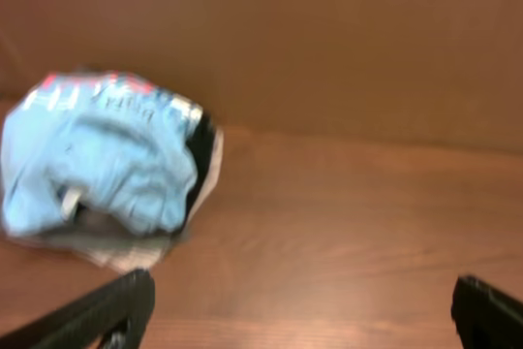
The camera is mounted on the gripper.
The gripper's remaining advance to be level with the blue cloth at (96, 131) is 0.295 metres.
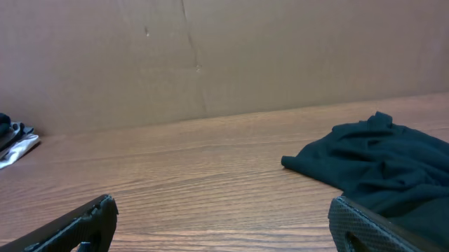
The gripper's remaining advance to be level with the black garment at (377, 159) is 0.219 metres.
